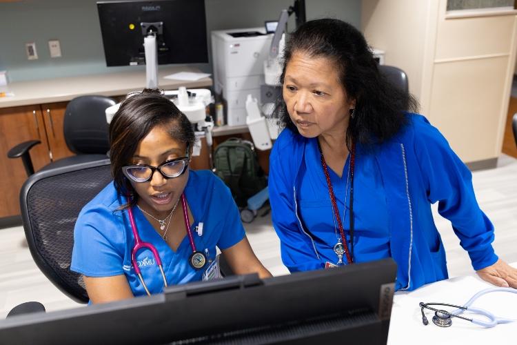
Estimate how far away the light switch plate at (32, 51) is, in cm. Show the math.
Endpoints: (30, 42), (33, 60)
Physical size: about 12.1 cm
Apparent size = sqrt((33 - 30)^2 + (60 - 42)^2) = 18 px
Focal length: about 470 px
Depth = focal length * physical size / apparent size = 470 * 12.1 / 18 = 315.9 cm
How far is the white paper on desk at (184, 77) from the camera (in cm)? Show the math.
Endpoints: (167, 75), (208, 77)
Physical size: about 27.6 cm
Apparent size = sqrt((208 - 167)^2 + (77 - 75)^2) = 41 px
Depth = focal length * physical size / apparent size = 470 * 27.6 / 41 = 316.4 cm
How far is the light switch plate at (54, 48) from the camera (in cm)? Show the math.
Endpoints: (53, 39), (56, 57)
Physical size: about 12.6 cm
Apparent size = sqrt((56 - 53)^2 + (57 - 39)^2) = 18 px
Depth = focal length * physical size / apparent size = 470 * 12.6 / 18 = 329.0 cm
